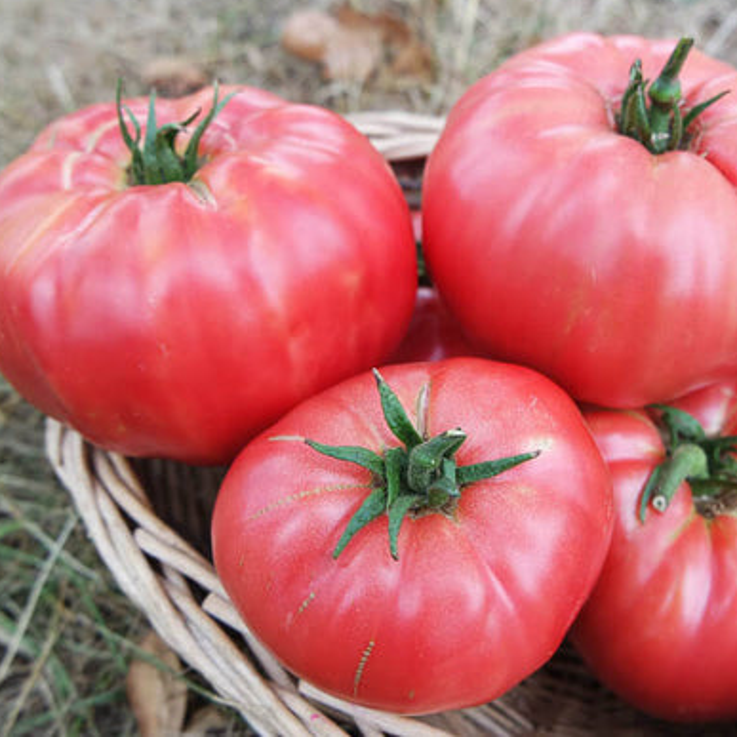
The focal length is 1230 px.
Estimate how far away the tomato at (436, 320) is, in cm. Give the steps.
Endpoints: (394, 354), (480, 354)
Real size ≈ 2.3 cm
Apparent size = 480 - 394 = 86 px
Depth = focal length * real size / apparent size = 1230 * 2.3 / 86 = 32.9 cm
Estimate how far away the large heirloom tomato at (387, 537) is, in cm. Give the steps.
Endpoints: (210, 534), (612, 534)
Real size ≈ 8.0 cm
Apparent size = 612 - 210 = 402 px
Depth = focal length * real size / apparent size = 1230 * 8.0 / 402 = 24.5 cm
